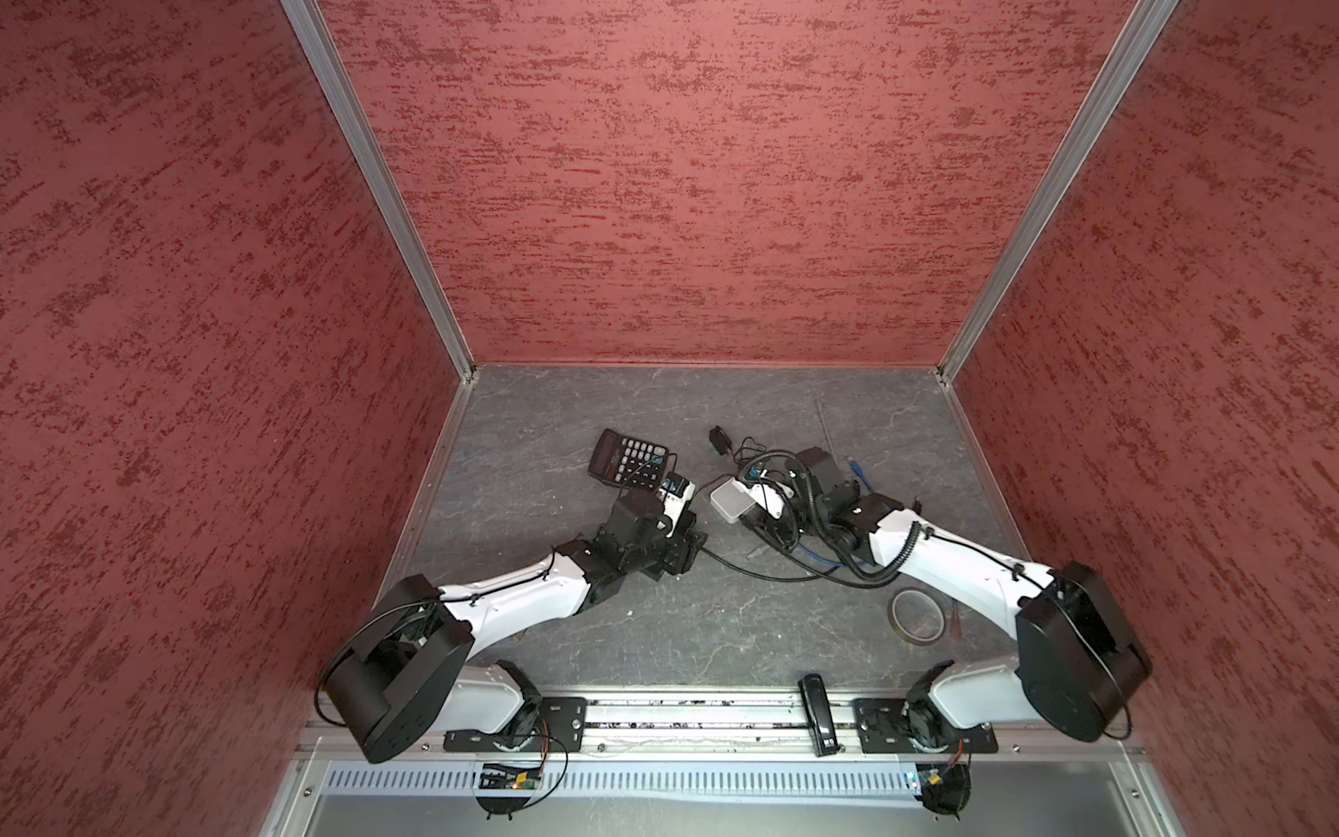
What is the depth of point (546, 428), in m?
1.115
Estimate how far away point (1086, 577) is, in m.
0.455
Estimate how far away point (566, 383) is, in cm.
120.8
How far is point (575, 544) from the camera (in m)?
0.659
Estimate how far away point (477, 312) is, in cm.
115.2
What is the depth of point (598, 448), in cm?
103.8
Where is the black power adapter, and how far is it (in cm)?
(718, 438), 106.2 cm
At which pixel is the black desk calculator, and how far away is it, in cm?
(618, 459), 103.7 cm
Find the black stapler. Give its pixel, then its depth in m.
(820, 725), 0.722 m
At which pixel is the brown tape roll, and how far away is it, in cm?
(918, 616), 86.2 cm
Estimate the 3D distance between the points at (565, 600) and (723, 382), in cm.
73.3
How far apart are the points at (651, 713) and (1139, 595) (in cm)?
75.5
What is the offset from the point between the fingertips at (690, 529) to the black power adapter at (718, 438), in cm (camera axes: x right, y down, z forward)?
6.0, -14.7, 19.3
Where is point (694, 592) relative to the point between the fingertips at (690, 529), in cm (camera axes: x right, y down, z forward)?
0.6, 11.7, 2.2
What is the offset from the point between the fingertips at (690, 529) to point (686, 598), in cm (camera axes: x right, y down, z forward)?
-0.7, 12.4, 1.0
